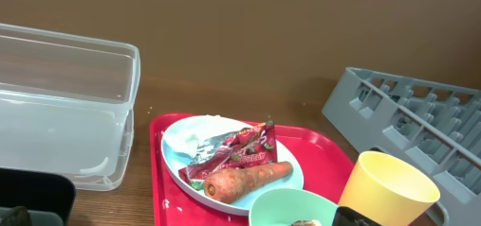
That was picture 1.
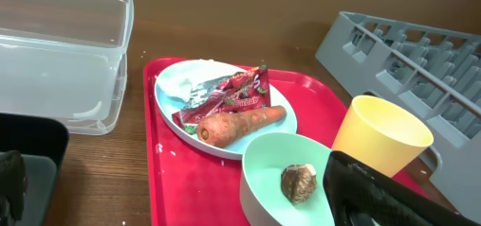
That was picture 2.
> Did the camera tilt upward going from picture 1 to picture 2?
no
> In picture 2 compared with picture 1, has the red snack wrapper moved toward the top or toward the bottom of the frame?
toward the top
